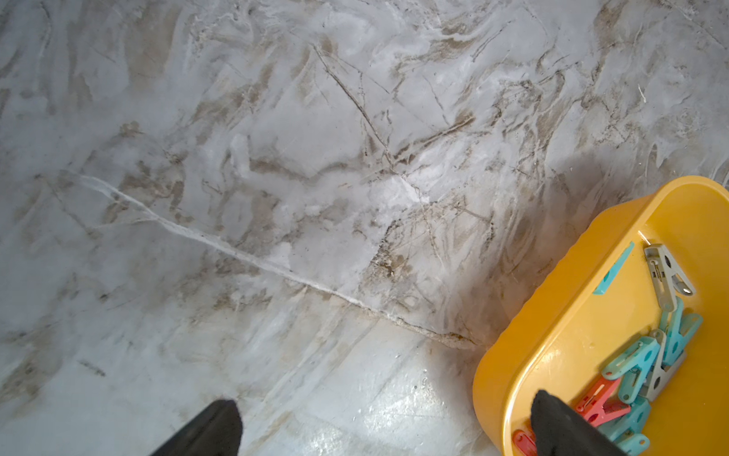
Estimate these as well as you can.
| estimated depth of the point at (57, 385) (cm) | 20 |
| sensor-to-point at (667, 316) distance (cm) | 25 |
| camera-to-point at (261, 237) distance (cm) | 22 |
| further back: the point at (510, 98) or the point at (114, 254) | point at (510, 98) |
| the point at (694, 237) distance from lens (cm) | 23 |
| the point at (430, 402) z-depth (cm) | 23 |
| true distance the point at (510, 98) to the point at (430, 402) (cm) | 24 |
